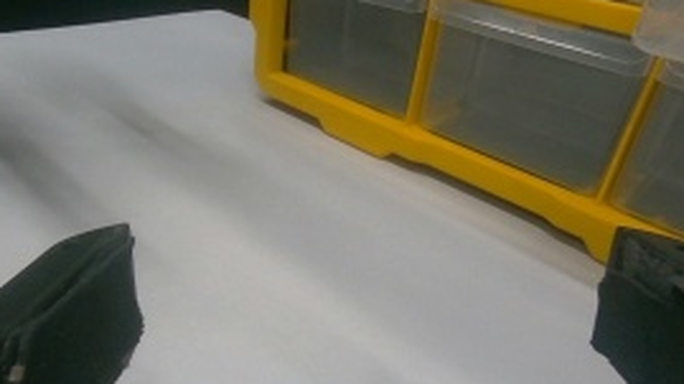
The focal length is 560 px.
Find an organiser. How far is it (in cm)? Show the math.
Pixel: (537, 80)
Opposite edges: (439, 52), (624, 123)
Apparent span = √((624 - 439)² + (123 - 52)²) = 198 px
True span ≈ 10.7 cm
Distance from the camera = focal length · true span / apparent span = 560 · 10.7 / 198 = 30.3 cm
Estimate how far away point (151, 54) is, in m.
0.51
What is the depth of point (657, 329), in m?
0.08
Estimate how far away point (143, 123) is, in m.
0.38
